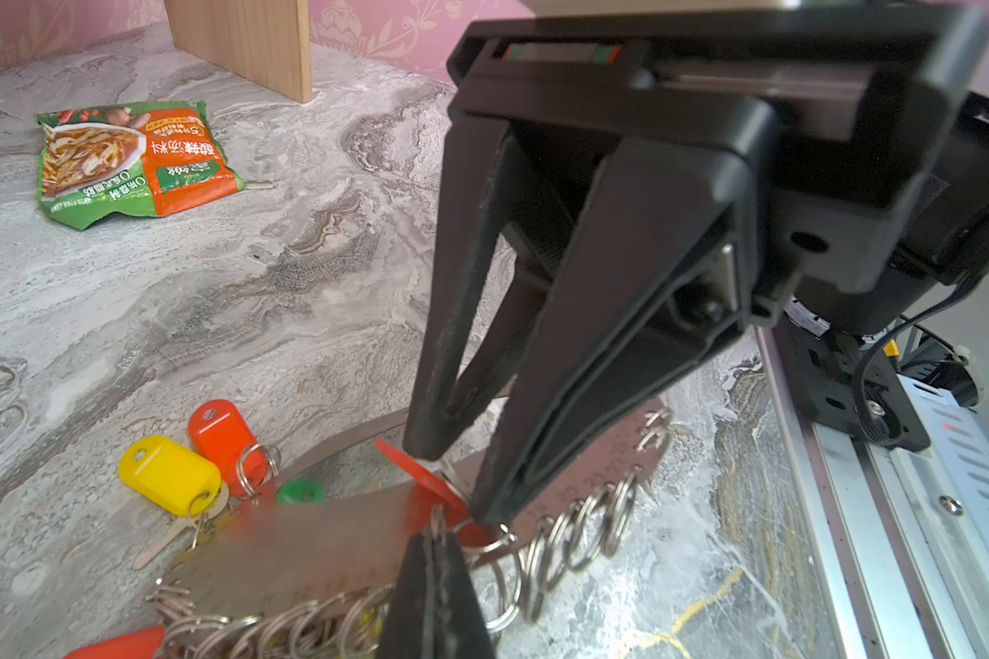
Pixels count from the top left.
Q1. how far do I still have to push forward to be even with the yellow tag at (164,471)
I need it in mm. Digits only.
A1. 78

Q2. My fingers vs the yellow tag at (164,471): how far apart, left to right, in mm?
A2. left: 114

Q3. How far left/right must the TCP travel to sit in line with the red-tagged key at (220,433), in mm?
A3. left: 98

